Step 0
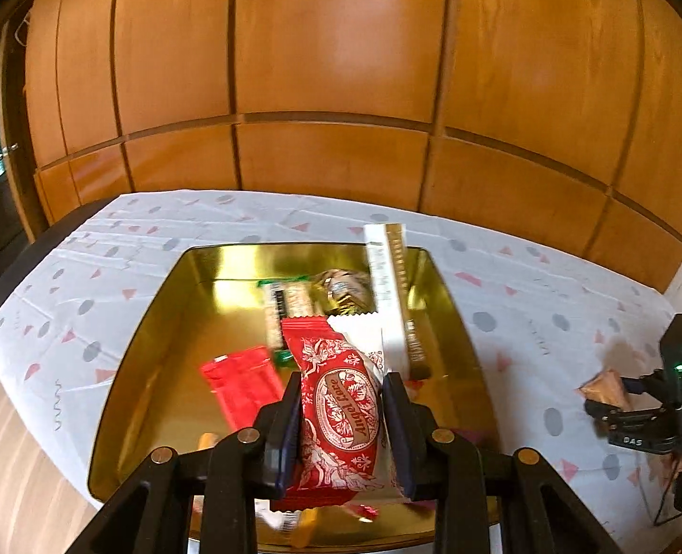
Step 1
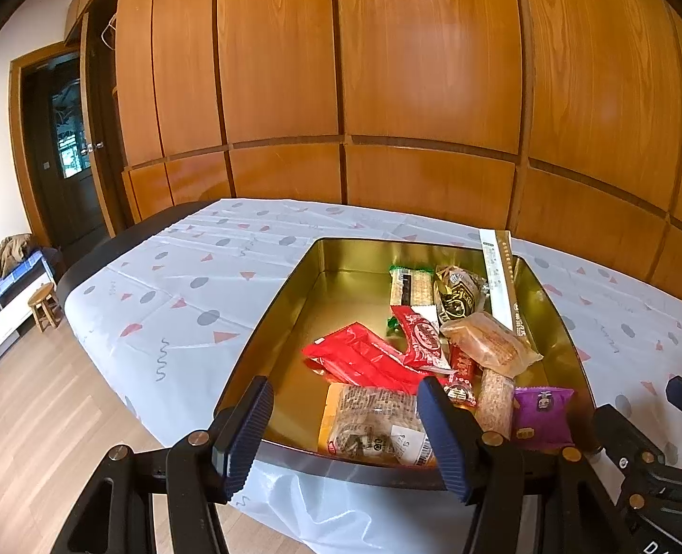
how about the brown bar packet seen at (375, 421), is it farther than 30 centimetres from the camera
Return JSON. {"value": false}
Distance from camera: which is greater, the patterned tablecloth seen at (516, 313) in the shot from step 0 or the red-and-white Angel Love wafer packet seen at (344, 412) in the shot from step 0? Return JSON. {"value": "patterned tablecloth"}
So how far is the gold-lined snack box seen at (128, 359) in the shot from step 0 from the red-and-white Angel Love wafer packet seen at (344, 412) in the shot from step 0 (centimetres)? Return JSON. {"value_cm": 19.9}
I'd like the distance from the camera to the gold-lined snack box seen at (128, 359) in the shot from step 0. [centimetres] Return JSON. {"value_cm": 18.5}
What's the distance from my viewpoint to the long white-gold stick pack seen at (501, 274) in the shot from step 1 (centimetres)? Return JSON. {"value_cm": 30.3}
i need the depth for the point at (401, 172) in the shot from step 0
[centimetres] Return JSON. {"value_cm": 49.8}
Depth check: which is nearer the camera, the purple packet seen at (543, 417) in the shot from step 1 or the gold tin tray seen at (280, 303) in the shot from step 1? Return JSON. {"value": "purple packet"}
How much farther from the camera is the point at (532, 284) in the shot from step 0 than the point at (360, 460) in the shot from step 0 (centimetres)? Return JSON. {"value_cm": 29.0}
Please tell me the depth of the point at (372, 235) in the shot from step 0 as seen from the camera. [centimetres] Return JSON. {"value_cm": 31.3}
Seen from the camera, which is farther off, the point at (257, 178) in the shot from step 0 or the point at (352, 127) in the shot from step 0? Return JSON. {"value": "point at (257, 178) in the shot from step 0"}
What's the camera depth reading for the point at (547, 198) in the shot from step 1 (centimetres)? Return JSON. {"value_cm": 45.9}
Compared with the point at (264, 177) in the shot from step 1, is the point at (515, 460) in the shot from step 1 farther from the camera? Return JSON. {"value": false}
